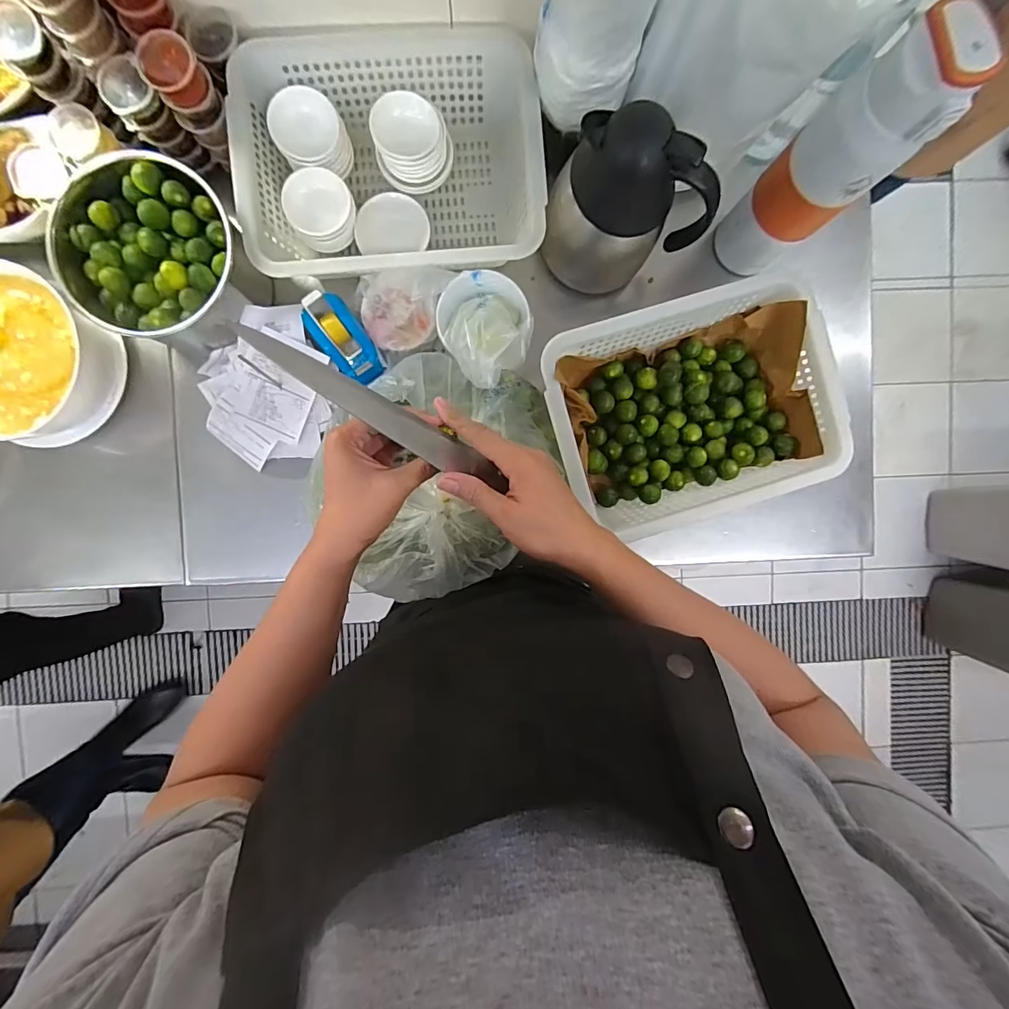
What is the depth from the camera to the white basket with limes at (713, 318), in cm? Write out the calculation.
Edge pixels: (558, 448), (836, 367)
Physical span across the view ≈ 33.8 cm
Span in pixels = √((836 - 558)² + (448 - 367)²) = 290 px
Focal length ≈ 460 px
Distance from the camera = focal length × physical span / span in pixels = 460 × 33.8 / 290 = 53.6 cm
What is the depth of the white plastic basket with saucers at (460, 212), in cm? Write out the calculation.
Edge pixels: (229, 150), (544, 150)
Physical span across the view ≈ 35.9 cm
Span in pixels = 544 - 229 = 315 px
Distance from the camera = focal length × physical span / span in pixels = 460 × 35.9 / 315 = 52.4 cm
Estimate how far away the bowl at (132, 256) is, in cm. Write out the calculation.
Edge pixels: (148, 150), (148, 340)
Physical span across the view ≈ 20.6 cm
Span in pixels = 340 - 150 = 190 px
Distance from the camera = focal length × physical span / span in pixels = 460 × 20.6 / 190 = 49.9 cm
